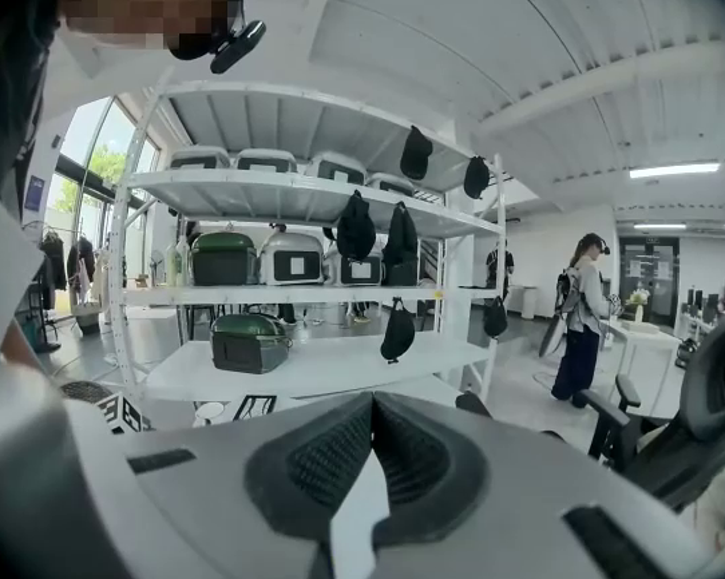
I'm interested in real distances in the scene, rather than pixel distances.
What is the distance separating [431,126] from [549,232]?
12.535 ft

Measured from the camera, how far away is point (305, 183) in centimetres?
69.8

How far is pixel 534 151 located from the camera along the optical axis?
6.157 ft

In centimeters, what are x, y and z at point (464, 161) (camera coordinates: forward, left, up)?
(105.7, -63.0, 81.3)

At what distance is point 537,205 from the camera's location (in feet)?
10.110

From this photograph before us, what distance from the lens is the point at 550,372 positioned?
1.858 meters

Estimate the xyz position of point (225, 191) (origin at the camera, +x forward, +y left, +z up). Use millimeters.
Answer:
(751, 603, 427)

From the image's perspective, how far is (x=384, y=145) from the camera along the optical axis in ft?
3.390

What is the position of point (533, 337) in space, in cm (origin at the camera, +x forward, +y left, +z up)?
(284.0, -301.4, -84.7)

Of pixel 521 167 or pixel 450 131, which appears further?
pixel 521 167

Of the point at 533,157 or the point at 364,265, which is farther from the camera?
the point at 533,157

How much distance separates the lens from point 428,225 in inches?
47.53

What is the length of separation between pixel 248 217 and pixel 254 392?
1.021 metres

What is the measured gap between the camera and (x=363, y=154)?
3.821ft

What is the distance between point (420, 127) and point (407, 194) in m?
0.376

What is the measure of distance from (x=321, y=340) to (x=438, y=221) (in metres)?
1.054

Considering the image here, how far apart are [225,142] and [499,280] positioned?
1.936 m

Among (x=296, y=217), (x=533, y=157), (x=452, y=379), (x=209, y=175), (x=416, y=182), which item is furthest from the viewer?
(x=533, y=157)

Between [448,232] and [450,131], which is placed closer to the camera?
[448,232]

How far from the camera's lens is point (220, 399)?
63.1cm

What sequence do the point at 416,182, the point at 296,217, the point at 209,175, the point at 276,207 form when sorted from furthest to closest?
the point at 416,182, the point at 296,217, the point at 276,207, the point at 209,175

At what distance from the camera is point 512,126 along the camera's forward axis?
1.456 metres

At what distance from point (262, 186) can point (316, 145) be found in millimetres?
638
